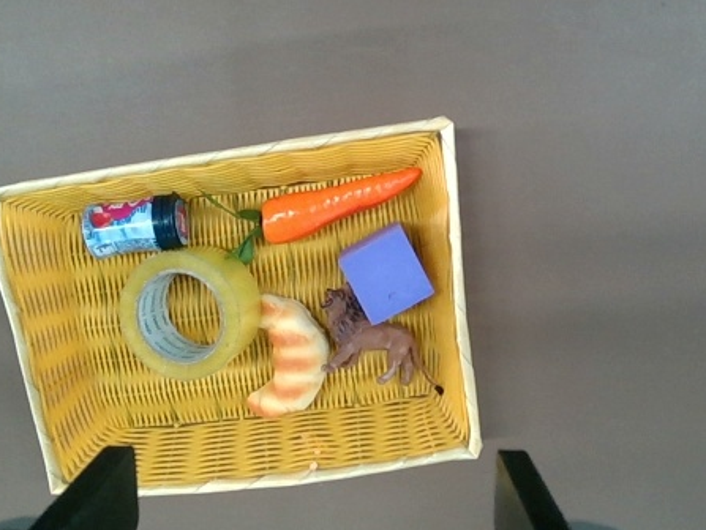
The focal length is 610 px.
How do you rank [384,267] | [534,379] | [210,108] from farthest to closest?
[534,379], [210,108], [384,267]

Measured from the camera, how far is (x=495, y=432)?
23.24 inches

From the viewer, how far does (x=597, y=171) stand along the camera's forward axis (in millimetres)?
536

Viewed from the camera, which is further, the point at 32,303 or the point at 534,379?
the point at 534,379

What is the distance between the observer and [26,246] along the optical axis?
0.52m

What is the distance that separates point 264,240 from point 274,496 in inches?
10.10

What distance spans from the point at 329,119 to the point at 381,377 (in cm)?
23.5

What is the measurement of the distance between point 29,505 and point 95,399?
14.4 centimetres

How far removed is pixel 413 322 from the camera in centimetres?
55.9

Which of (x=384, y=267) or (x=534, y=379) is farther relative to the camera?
(x=534, y=379)

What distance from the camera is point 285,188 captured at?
546mm

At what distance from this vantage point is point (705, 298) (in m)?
0.56

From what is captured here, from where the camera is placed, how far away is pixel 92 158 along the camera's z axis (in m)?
0.55

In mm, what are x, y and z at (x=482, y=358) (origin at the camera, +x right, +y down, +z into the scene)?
(122, 88, 575)

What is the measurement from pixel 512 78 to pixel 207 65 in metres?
0.27

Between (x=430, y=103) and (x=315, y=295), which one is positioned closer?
(x=430, y=103)

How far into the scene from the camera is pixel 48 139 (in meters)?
0.55

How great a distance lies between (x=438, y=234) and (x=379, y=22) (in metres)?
0.19

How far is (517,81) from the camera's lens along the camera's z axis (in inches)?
20.56

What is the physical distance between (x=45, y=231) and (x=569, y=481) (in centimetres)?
54.1

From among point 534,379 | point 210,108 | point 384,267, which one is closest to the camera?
point 384,267

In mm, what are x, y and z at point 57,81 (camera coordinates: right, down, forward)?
(-261, -163, 536)

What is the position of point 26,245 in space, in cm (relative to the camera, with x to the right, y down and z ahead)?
(-27.6, -1.7, 51.7)
